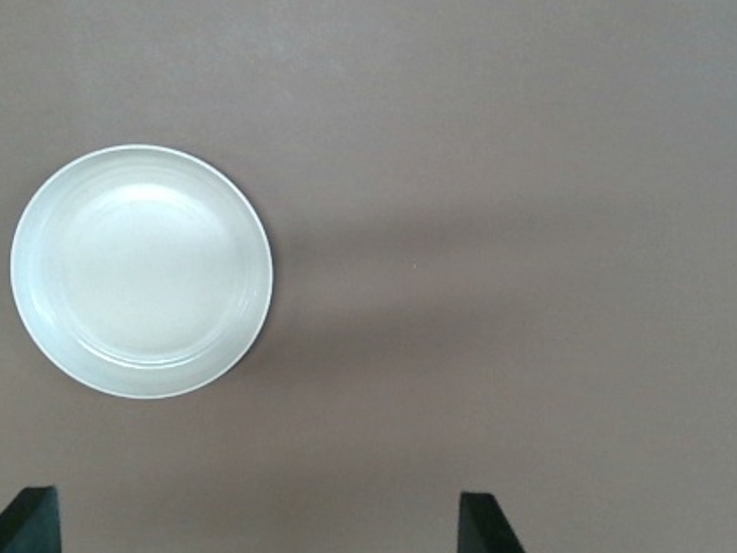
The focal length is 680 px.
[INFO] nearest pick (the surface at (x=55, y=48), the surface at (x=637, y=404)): The surface at (x=55, y=48)
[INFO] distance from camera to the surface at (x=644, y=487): 60.1 centimetres
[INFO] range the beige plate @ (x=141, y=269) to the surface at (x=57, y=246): 6.7 centimetres
